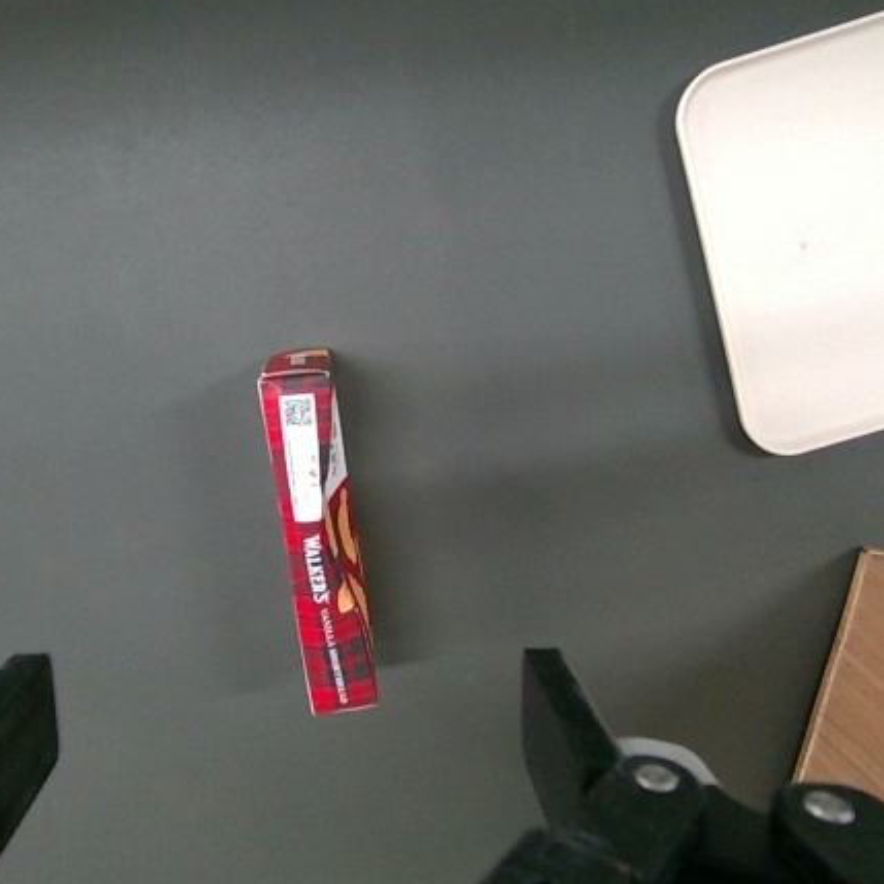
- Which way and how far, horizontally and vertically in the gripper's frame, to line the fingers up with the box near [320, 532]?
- 0.001 metres to the right, then 0.073 metres down
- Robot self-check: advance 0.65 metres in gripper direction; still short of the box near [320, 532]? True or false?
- false
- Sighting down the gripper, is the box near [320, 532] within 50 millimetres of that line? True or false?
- false
